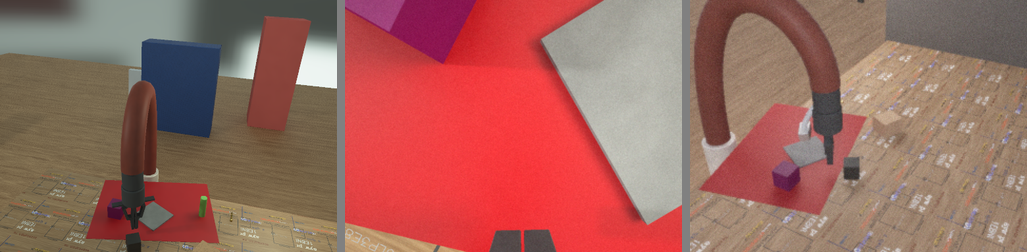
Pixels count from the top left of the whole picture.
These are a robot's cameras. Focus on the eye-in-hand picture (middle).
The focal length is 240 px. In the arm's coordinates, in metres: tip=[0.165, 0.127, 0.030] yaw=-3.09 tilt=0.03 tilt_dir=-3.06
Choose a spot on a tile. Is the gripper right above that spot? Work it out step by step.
Tile: at (641, 93)
Spot straight below the gripper: (520, 215)
Gap right in the picture ≈ 0.056 m
Gap up in the picture ≈ 0.059 m
Picture right, in the arm's axes = (cos(yaw), sin(yaw)) = (cos(-3.09), sin(-3.09)) = (-0.999, -0.052)
Picture up, in the arm's axes = (-sin(yaw), cos(yaw)) = (0.052, -0.999)
Move = gap right × picture right + gap up × picture up = 0.056 × (-0.999, -0.052) + 0.059 × (0.052, -0.999) = (-0.053, -0.062) m
Target = tip + move = (0.165, 0.127) + (-0.053, -0.062) = (0.112, 0.065) m
Distance to move = √((-0.053)² + (-0.062)²) = 0.082 m
Lined up (within 0.02 m)? 0.082 ≥ 0.02, so no
